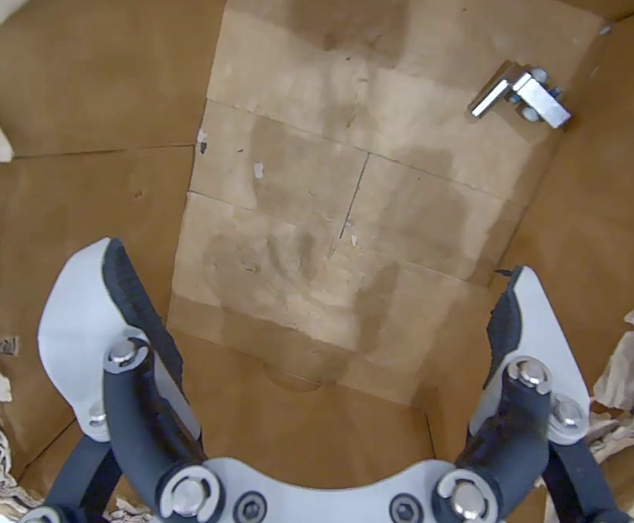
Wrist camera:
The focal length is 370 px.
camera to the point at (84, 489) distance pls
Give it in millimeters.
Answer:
75
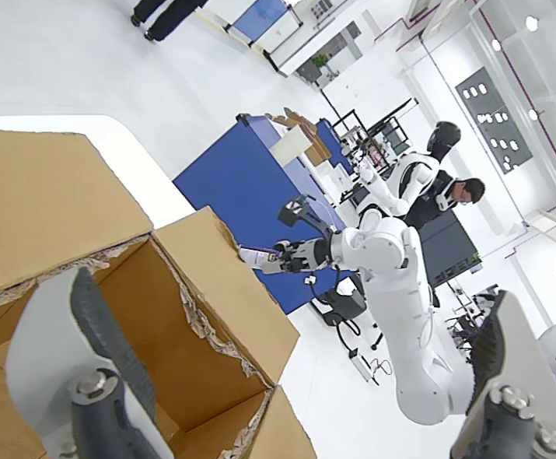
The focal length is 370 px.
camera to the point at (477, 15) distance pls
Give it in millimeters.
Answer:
6302
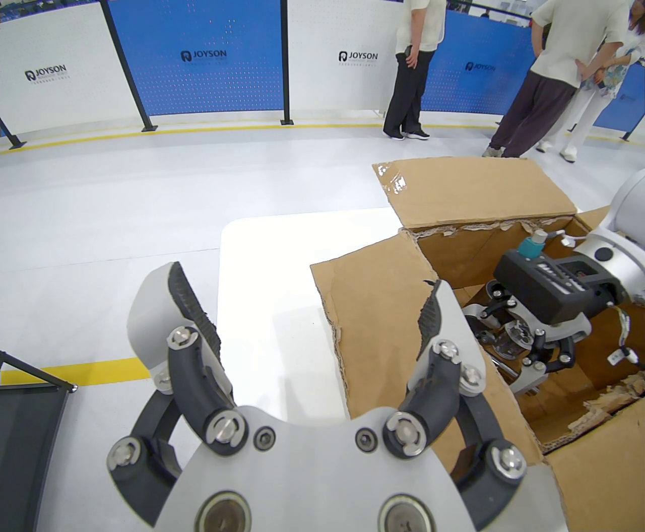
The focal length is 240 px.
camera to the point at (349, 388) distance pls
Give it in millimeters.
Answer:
219
